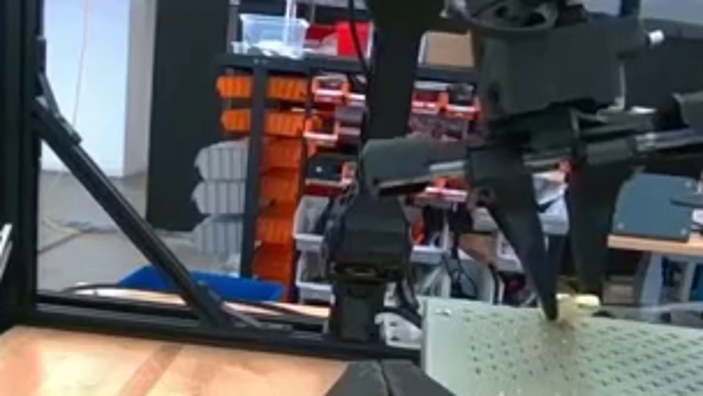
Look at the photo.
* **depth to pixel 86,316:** 76 cm.
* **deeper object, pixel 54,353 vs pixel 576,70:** Pixel 54,353.
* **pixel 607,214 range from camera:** 37 cm.
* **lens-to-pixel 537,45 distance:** 35 cm.
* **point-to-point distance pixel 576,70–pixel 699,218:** 225 cm.
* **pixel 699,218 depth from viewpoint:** 236 cm.
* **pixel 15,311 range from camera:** 75 cm.
